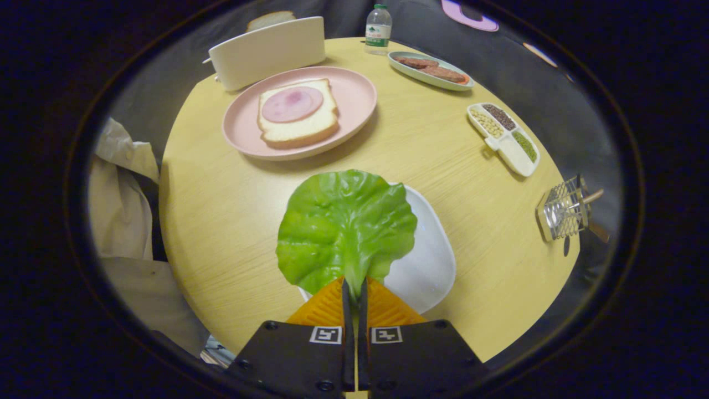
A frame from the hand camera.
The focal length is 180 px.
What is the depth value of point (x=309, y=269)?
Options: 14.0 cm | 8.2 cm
14.0 cm

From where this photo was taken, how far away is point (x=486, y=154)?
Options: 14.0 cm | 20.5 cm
20.5 cm

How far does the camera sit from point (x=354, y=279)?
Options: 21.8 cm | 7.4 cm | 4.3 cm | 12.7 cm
12.7 cm

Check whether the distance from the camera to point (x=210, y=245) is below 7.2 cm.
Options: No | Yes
No

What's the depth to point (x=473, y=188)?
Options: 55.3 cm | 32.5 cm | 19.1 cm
19.1 cm

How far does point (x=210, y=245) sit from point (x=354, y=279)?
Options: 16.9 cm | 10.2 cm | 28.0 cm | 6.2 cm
16.9 cm

